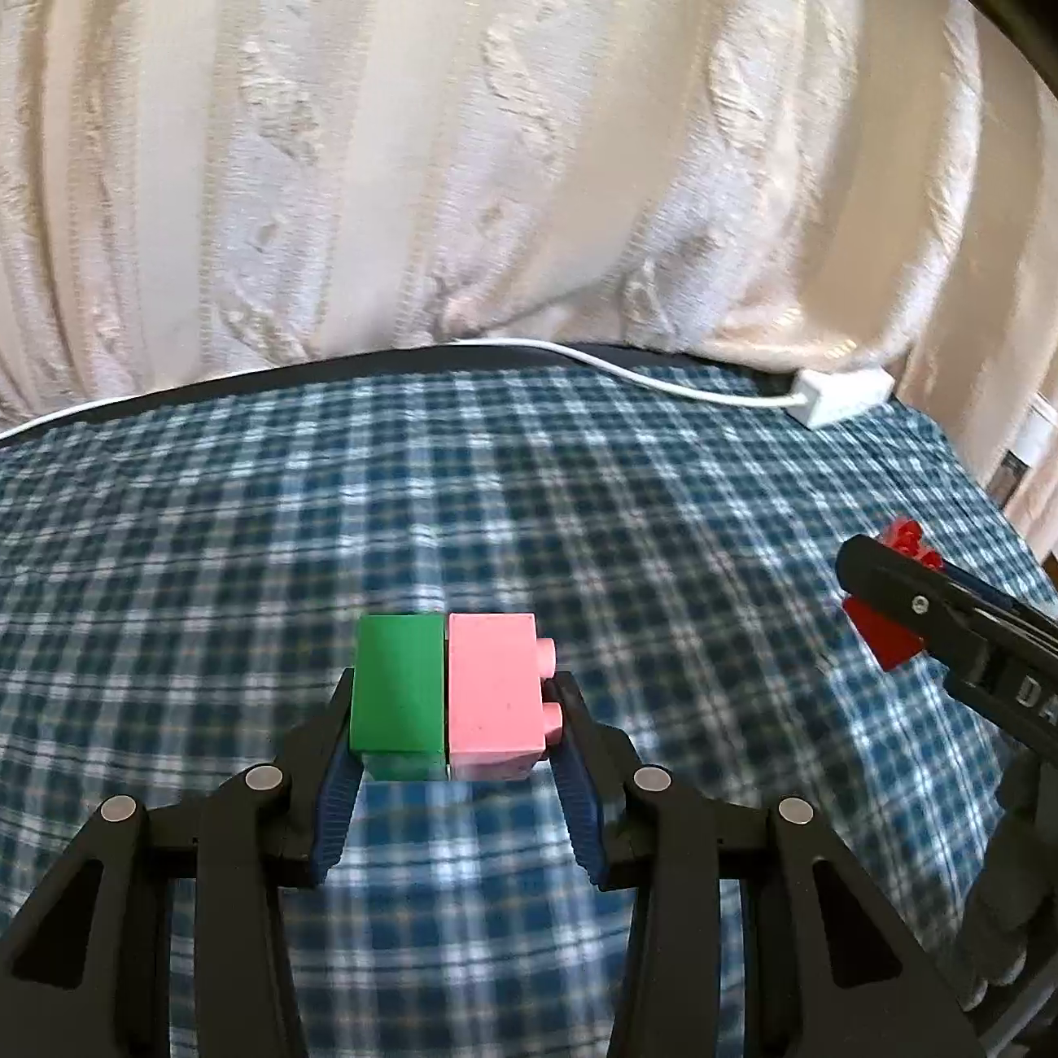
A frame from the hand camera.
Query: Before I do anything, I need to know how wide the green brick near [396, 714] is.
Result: 0.7 inches
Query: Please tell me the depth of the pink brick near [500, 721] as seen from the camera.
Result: Roughly 3.7 inches.
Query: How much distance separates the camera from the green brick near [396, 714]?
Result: Somewhere near 3.7 inches.
